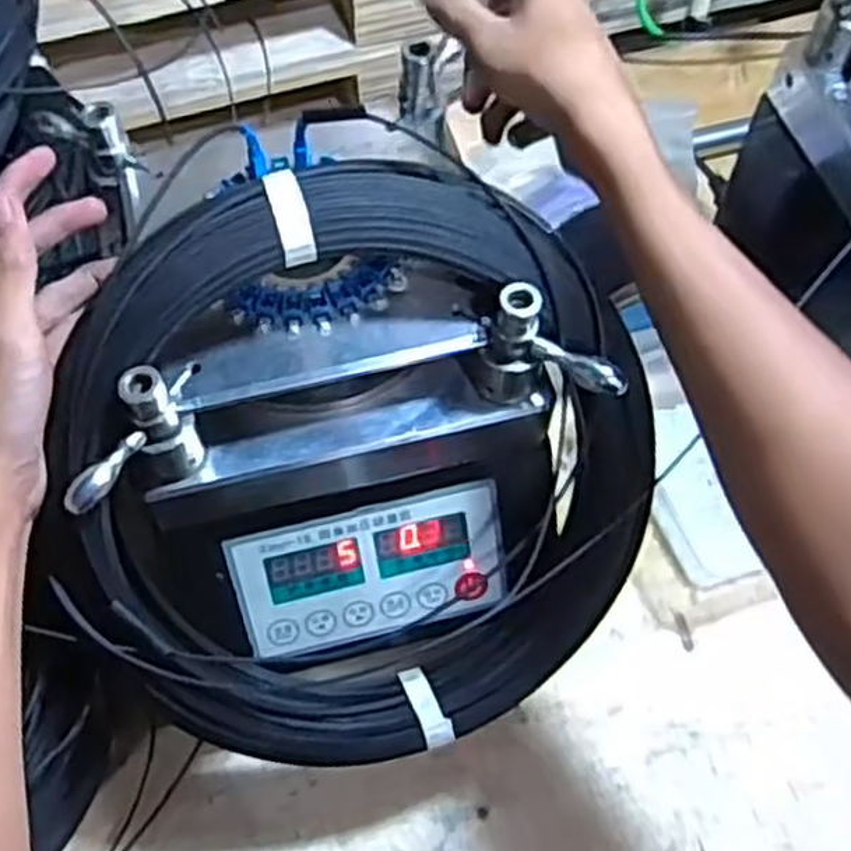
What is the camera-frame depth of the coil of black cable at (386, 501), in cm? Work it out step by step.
Edge pixels: (50, 462), (656, 462)
Physical size parallel to the image plane ≈ 31.0 cm
Apparent size = 656 - 50 = 606 px
Focal length ≈ 950 px
Depth = focal length * physical size / apparent size = 950 * 31.0 / 606 = 48.6 cm
